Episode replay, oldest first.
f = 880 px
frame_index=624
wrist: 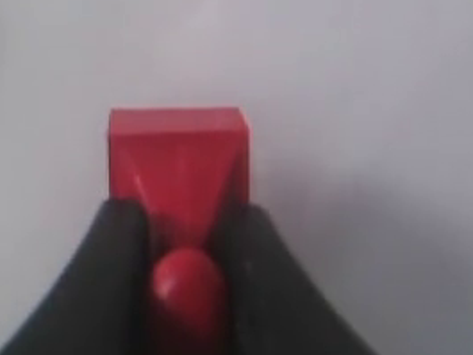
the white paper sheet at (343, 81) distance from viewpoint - 16 centimeters
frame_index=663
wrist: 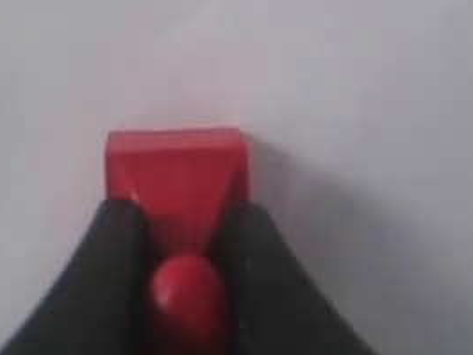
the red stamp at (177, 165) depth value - 12 centimeters
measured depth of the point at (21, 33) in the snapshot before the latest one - 15 centimeters
